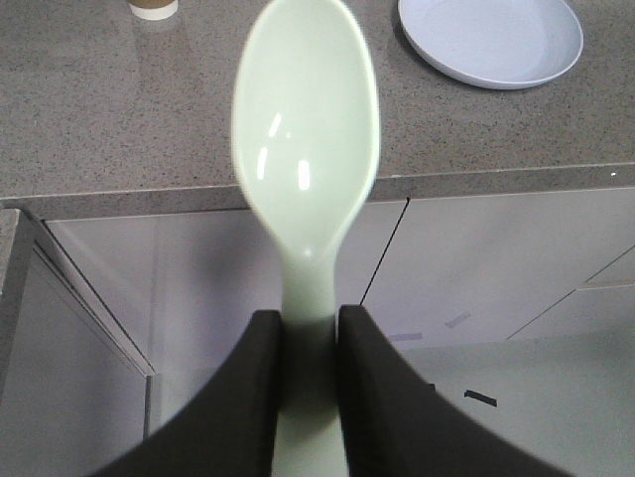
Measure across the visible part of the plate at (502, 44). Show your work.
Actual size ≈ 20.5 cm
Edge pixels: (412, 44), (582, 44)
Size in the image = 582 - 412 = 170 px
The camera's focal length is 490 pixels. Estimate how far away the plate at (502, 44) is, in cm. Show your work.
Depth = focal length × actual size / size in the image = 490 × 20.5 / 170 = 59.1 cm
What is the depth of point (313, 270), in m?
0.11
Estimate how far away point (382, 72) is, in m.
0.57
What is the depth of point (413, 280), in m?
0.77
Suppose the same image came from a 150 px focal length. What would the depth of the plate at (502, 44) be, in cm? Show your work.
Depth = focal length × actual size / size in the image = 150 × 20.5 / 170 = 18.1 cm
